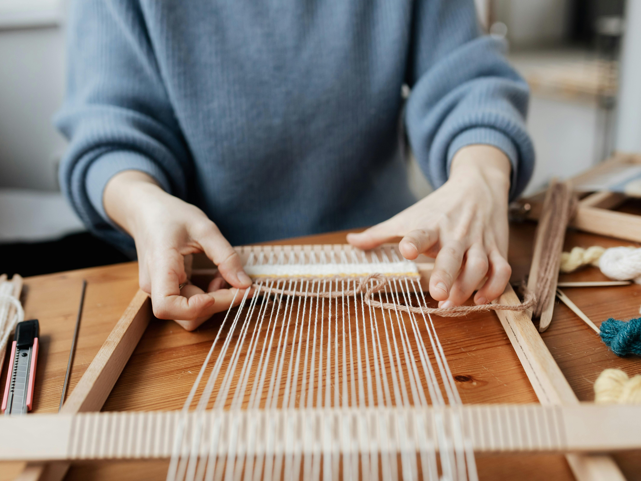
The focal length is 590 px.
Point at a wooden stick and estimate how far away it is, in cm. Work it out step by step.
Pixel: (593, 283)
Edge pixels: (556, 284), (631, 283)
Size in pixels = sqrt((631 - 556)^2 + (284 - 283)^2) = 75 px
True size ≈ 7.4 cm
Depth = focal length * true size / size in pixels = 590 * 7.4 / 75 = 58.2 cm
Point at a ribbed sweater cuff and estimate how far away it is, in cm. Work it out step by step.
Pixel: (115, 167)
Edge pixels: (85, 186), (155, 163)
Size in pixels = sqrt((155 - 85)^2 + (186 - 163)^2) = 74 px
True size ≈ 8.9 cm
Depth = focal length * true size / size in pixels = 590 * 8.9 / 74 = 71.0 cm
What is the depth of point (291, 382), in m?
0.46
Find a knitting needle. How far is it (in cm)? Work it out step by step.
Pixel: (72, 344)
Edge pixels: (59, 412), (85, 280)
Size in pixels = sqrt((85 - 59)^2 + (412 - 280)^2) = 135 px
True size ≈ 12.6 cm
Depth = focal length * true size / size in pixels = 590 * 12.6 / 135 = 55.1 cm
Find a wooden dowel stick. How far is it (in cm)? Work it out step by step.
Pixel: (576, 309)
Edge pixels: (556, 290), (598, 332)
Size in pixels = sqrt((598 - 556)^2 + (332 - 290)^2) = 59 px
True size ≈ 5.6 cm
Depth = focal length * true size / size in pixels = 590 * 5.6 / 59 = 56.0 cm
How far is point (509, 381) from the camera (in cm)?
46.3
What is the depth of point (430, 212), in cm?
60.6
